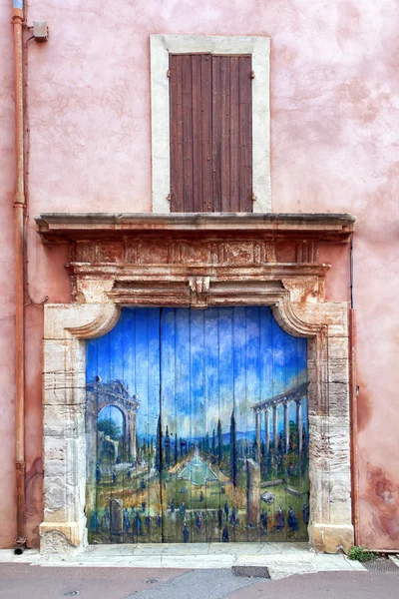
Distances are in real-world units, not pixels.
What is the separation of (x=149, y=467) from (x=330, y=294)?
85.8 inches

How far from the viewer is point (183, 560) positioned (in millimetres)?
4453

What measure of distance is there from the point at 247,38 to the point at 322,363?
282cm

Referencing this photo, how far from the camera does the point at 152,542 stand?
4852 mm

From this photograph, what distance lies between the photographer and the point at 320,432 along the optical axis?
463 cm

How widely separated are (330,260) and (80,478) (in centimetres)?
279

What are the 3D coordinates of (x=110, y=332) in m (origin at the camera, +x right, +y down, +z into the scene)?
(-0.78, 0.29, 4.87)

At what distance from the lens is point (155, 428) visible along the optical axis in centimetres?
489

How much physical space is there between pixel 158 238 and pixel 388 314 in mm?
2044

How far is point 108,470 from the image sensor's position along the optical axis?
485 centimetres

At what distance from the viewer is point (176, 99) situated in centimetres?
470

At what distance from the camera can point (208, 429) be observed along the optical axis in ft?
16.1

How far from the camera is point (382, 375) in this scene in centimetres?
468

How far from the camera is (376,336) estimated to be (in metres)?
4.69

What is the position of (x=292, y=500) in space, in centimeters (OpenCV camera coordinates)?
(82, 176, 486)

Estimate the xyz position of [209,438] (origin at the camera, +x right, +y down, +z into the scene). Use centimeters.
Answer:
(9, 123, 490)

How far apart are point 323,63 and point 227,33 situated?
857mm

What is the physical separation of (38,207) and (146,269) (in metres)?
1.04
